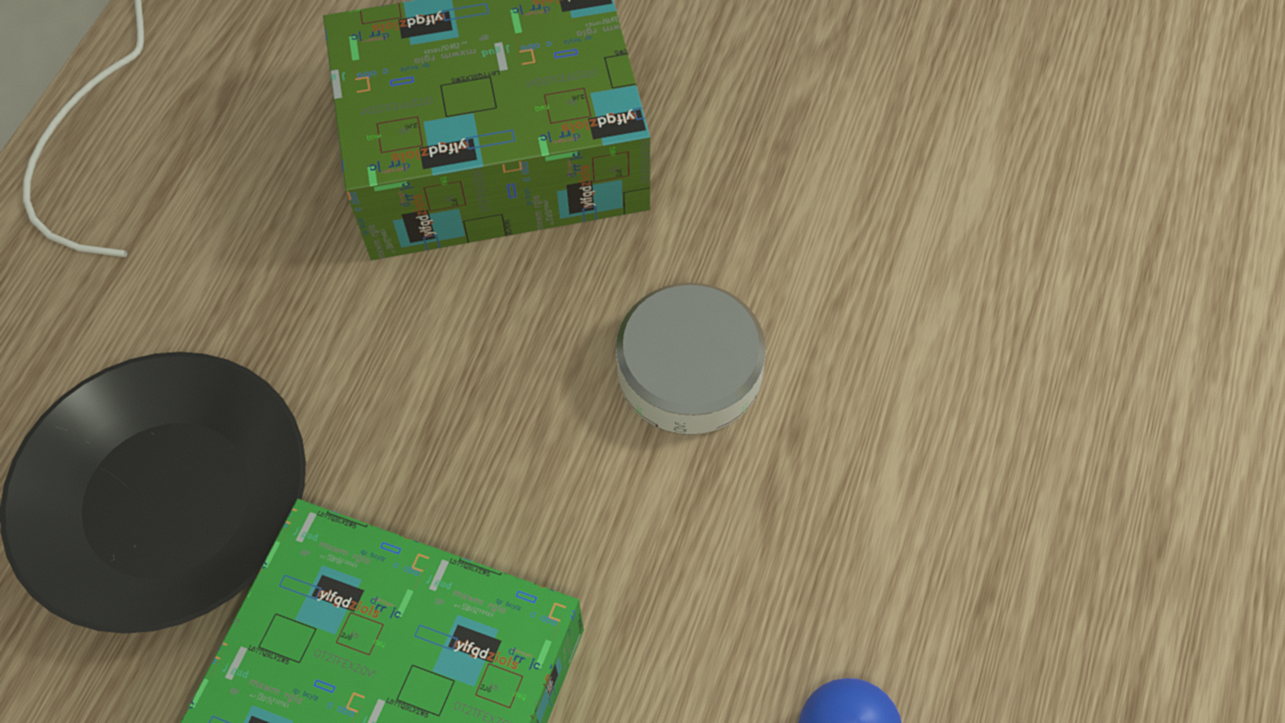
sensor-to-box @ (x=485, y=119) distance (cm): 75.5
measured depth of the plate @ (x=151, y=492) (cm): 72.6
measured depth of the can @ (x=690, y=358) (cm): 72.8
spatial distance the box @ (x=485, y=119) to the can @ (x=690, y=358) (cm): 18.5
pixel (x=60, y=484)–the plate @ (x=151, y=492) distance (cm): 5.0
